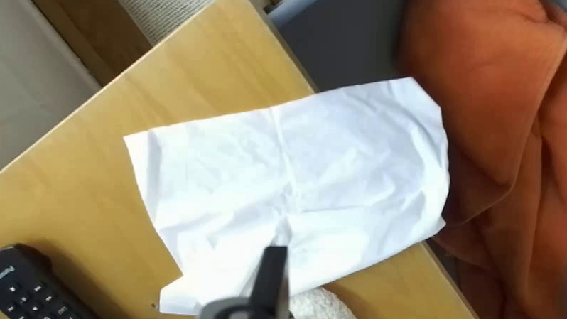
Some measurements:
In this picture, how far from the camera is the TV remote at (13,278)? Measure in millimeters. About 361 millimeters
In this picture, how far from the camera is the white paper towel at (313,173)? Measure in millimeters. About 346 millimeters
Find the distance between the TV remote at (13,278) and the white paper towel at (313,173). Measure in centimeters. About 22.0 centimeters
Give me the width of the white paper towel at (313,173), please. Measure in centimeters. About 12.3 centimeters
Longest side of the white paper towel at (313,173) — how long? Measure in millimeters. About 204 millimeters
